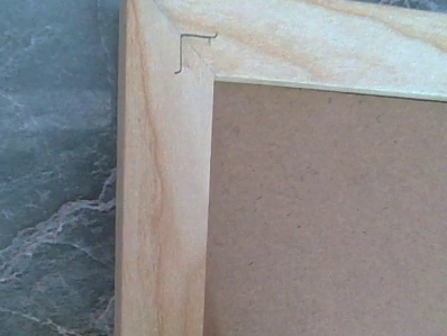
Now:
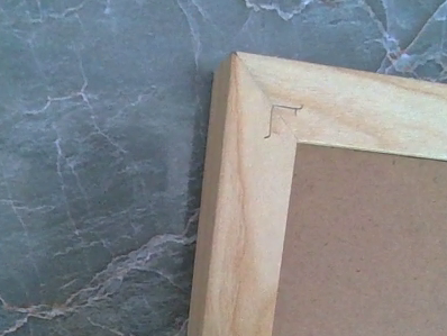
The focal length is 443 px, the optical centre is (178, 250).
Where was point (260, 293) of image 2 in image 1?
[185, 258]
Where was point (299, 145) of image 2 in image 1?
[218, 83]
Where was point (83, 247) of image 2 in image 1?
out of view
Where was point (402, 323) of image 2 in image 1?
[356, 284]
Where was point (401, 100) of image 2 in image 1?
[332, 25]
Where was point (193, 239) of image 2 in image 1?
[112, 205]
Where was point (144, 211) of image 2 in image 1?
[50, 175]
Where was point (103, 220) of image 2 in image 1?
[2, 188]
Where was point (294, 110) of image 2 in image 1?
[208, 39]
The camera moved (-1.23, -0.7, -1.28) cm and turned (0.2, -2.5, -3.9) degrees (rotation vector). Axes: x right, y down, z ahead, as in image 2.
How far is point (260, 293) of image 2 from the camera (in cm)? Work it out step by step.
Same point in image 1: (185, 258)
Lens distortion: small
Corrected for the turn = (185, 258) rotated by (-0.2, 2.5, 3.9) degrees = (204, 261)
Parallax in x = 204 - 260 = -56 px
Pixels from centre = 204 - 178 = 26 px
Depth = (focal length * move right - pixels from centre * move ahead) / parallax = (443 * (-1.23) - 26 * (-1.28)) / (-56) = (-544.89 - (-33.28)) / (-56) = -511.61 / (-56) = 9.1 cm
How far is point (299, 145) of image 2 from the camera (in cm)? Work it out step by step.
Same point in image 1: (218, 83)
Lens distortion: small
Corrected for the turn = (218, 83) rotated by (-0.2, 2.5, 3.9) degrees = (249, 88)
Parallax in y = 88 - 145 = -57 px
Pixels from centre = 88 - 250 = -162 px
Depth = (focal length * move down - pixels from centre * move ahead) / parallax = (443 * (-0.7) - (-162) * (-1.28)) / (-57) = (-310.1 - 207.36) / (-57) = -517.46 / (-57) = 9.1 cm
